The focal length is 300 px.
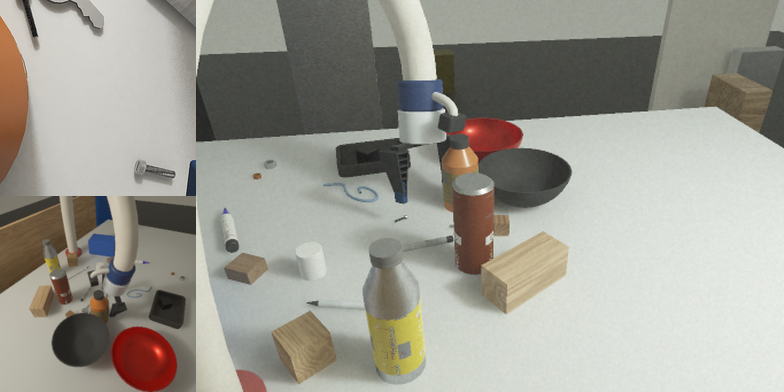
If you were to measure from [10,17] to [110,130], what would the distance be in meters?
0.074

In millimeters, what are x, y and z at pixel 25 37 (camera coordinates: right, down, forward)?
(-34, -28, 138)

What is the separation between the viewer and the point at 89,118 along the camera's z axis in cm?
15.0

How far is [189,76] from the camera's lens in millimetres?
161

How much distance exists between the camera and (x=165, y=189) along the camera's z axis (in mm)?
165

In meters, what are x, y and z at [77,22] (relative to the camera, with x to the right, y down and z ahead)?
(-0.010, -0.037, 0.143)

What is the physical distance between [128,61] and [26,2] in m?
0.057

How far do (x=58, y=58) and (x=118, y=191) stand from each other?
77 mm

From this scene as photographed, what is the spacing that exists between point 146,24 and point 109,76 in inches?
1.30

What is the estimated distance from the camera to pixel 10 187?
0.144 m

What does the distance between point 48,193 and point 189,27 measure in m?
0.113

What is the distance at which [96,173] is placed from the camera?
0.154m

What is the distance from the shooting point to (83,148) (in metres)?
0.151

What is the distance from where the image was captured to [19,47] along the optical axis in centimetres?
13.8

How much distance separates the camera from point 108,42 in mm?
148

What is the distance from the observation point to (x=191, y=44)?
159 millimetres

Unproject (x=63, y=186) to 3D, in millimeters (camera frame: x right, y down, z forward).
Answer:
(-18, 45, 151)
